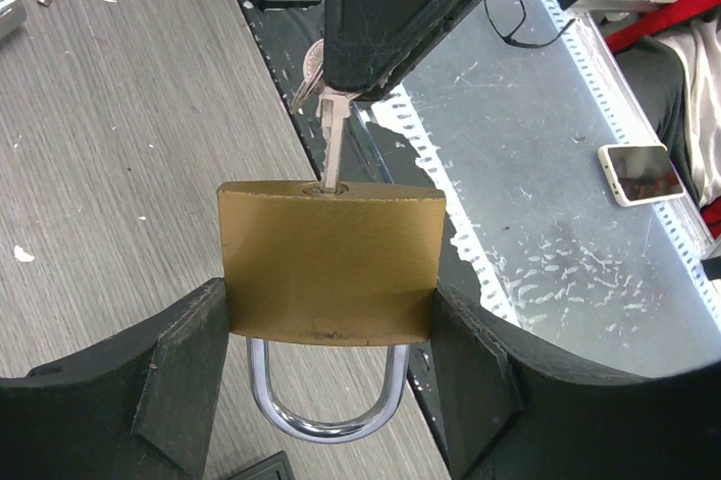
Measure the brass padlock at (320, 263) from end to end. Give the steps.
Real size ≈ 6.5 cm
Opposite edges: (223, 263), (438, 263)
Size in pixels = 438 − 223 = 215 px
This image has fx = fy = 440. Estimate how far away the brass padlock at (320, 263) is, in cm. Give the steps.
Distance = focal length × real size / size in pixels = 440 × 6.5 / 215 = 13.3 cm
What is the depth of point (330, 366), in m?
0.29
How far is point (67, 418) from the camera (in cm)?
5.7
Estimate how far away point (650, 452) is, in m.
0.05
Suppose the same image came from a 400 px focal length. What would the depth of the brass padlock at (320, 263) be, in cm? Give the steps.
Distance = focal length × real size / size in pixels = 400 × 6.5 / 215 = 12.1 cm
